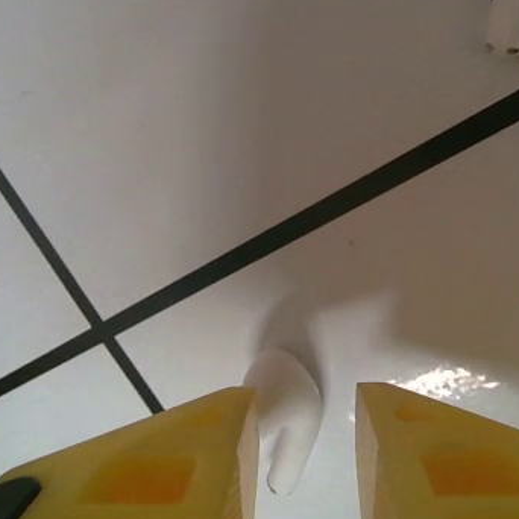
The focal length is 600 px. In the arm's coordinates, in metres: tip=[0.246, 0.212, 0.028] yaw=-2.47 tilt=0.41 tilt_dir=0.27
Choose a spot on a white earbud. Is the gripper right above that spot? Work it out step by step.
White earbud: pixel (283, 413)
Spot straight below the gripper: (341, 358)
Error right in the picture ~ -0.009 m
Error up in the picture ~ -0.010 m
Picture right, in the arm's axes = (cos(yaw), sin(yaw)) = (cos(-2.47), sin(-2.47)) = (-0.783, -0.622)
Picture up, in the arm's axes = (-sin(yaw), cos(yaw)) = (0.622, -0.783)
Move = error right * picture right + error up * picture up = -0.009 * (-0.783, -0.622) + (-0.010) * (0.622, -0.783) = (0.001, 0.013) m
Goal = tip + move = (0.246, 0.212) + (0.001, 0.013) = (0.247, 0.225) m
Length of the move = sqrt(0.001**2 + 0.013**2) = 0.013 m
Lined up (within 0.02 m)? 0.013 < 0.02, so yes
